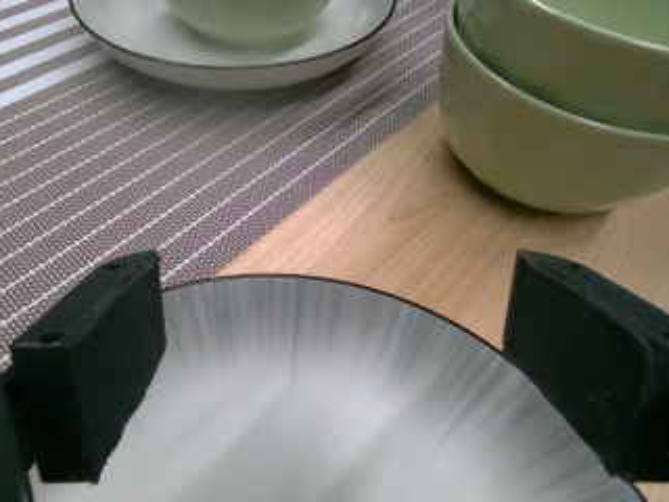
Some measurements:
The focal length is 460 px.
distance from camera to the plate at [339, 440]: 5.8 inches
Distance (the surface at [235, 402], the plate at [339, 440]): 1.4 inches
further back: the surface at [65, 95] or the surface at [291, 404]: the surface at [65, 95]
the surface at [506, 434] depth value: 5.6 inches
sensor-to-surface at [235, 402] distance: 5.7 inches
the surface at [272, 344] distance to camera: 5.8 inches
the surface at [471, 30] distance from lens: 7.4 inches
